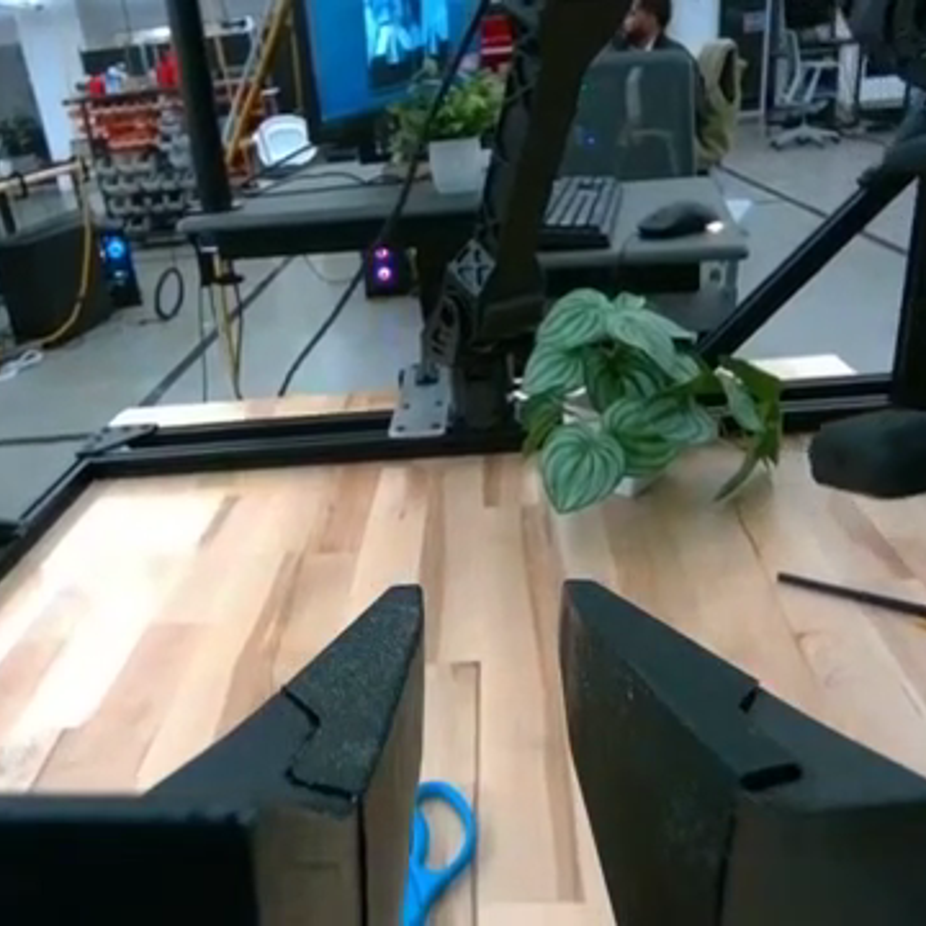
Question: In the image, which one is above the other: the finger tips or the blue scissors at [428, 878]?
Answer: In the image, the finger tips are above the blue scissors at [428, 878].

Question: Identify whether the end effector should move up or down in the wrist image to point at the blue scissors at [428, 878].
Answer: Direction: down.

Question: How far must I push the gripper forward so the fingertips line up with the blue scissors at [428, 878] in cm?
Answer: Something like 16.9 cm.

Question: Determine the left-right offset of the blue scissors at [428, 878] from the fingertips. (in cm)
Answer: Should be 0.6 cm to the left.

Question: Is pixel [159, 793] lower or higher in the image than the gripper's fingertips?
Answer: In the image, pixel [159, 793] appears lower than the gripper's fingertips.

